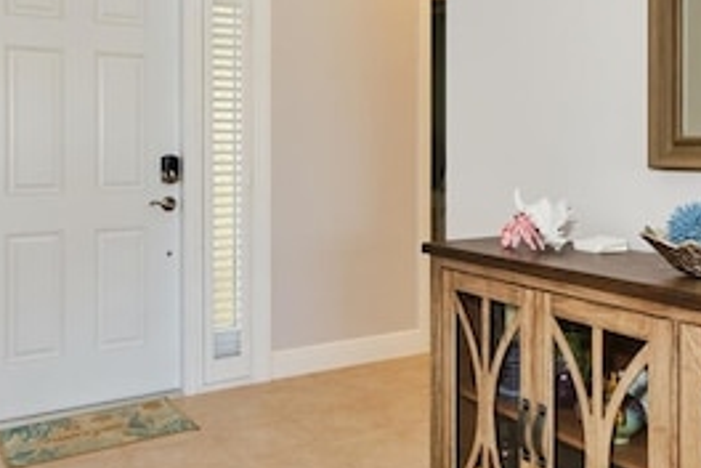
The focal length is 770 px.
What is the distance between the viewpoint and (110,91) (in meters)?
3.44

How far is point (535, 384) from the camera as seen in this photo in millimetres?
1863

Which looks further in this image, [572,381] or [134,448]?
[134,448]

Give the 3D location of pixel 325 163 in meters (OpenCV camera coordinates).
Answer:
(-0.12, -0.37, 3.97)

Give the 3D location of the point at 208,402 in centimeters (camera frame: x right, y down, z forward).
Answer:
(-63, 74, 363)

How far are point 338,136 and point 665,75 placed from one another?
224 cm

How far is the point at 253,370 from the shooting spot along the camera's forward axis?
388 cm

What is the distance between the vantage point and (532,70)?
2.39 m

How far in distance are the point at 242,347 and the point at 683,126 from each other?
8.24 feet

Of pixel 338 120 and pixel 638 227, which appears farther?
pixel 338 120

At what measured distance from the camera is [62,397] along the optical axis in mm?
3508

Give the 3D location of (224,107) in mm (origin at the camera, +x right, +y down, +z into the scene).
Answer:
(-589, -609, 3665)

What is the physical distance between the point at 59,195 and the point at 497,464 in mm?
2243

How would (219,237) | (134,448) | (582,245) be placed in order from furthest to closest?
(219,237)
(134,448)
(582,245)

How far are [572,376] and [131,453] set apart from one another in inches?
76.2

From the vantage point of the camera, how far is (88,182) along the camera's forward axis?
3449 millimetres

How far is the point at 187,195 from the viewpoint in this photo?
363cm

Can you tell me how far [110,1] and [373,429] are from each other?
2160mm

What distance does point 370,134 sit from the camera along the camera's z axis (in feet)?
13.4

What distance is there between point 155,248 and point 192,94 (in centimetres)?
73

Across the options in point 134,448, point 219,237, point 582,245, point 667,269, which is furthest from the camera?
point 219,237

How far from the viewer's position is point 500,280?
6.38 feet

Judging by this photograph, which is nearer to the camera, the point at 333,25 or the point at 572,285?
the point at 572,285
